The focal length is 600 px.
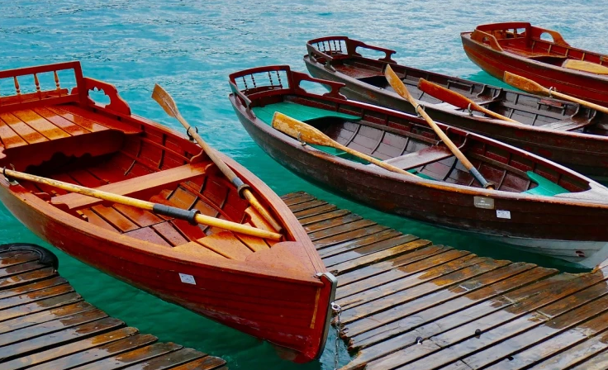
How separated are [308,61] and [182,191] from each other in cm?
755

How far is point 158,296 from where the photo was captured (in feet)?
20.8

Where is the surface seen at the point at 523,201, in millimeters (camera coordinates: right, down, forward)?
(2611, 201, 7129)

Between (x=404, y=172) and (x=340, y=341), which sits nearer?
(x=340, y=341)

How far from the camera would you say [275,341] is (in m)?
5.83

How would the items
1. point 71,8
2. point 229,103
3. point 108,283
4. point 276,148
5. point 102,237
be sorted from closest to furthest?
point 102,237 < point 108,283 < point 276,148 < point 229,103 < point 71,8

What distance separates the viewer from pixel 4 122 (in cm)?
882

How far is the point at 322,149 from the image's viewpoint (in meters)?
9.88

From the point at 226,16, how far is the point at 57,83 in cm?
1836

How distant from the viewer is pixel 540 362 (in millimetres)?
5913

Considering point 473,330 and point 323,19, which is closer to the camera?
point 473,330

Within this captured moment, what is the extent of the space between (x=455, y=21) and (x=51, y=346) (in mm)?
25382

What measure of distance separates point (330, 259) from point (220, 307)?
2061 mm

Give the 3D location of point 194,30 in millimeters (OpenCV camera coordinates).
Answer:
(-4445, -6258, 24190)

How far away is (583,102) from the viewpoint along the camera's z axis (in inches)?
409

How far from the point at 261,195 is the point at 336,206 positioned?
3150mm

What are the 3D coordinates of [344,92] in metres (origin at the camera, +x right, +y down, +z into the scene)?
(0.89, -2.05, 13.30)

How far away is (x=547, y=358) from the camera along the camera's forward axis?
19.6ft

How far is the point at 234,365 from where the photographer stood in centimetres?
650

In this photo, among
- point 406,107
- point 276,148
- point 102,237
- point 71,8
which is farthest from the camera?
point 71,8

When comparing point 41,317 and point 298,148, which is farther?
point 298,148

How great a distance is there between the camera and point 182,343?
691cm

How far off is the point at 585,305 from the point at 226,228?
414 cm
